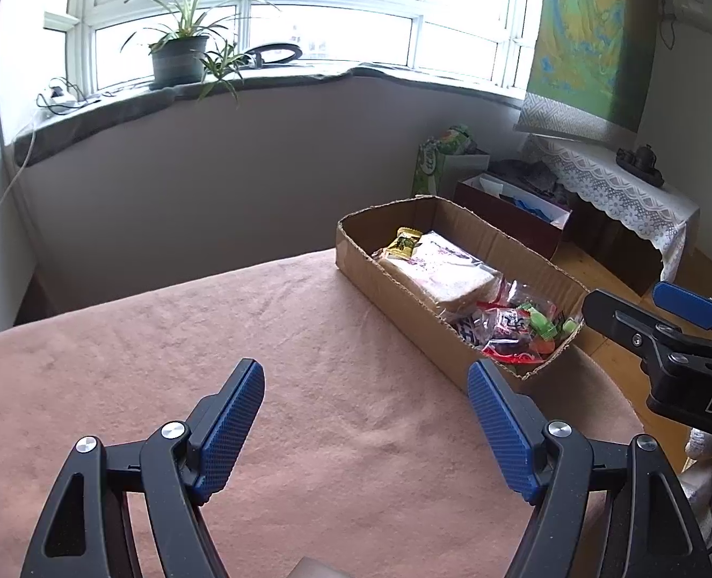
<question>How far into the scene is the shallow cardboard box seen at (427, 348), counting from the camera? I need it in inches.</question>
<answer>11.6in or so.</answer>
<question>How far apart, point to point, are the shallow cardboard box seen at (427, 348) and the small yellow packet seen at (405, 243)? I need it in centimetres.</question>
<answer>My estimate is 11.5cm.</answer>
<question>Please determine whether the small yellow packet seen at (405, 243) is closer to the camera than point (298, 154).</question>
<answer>yes</answer>
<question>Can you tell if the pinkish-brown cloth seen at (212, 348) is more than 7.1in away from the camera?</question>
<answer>yes</answer>
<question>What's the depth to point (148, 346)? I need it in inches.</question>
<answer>I'd say 11.1in.</answer>
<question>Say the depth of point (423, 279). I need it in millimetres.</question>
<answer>It's 305mm away.</answer>
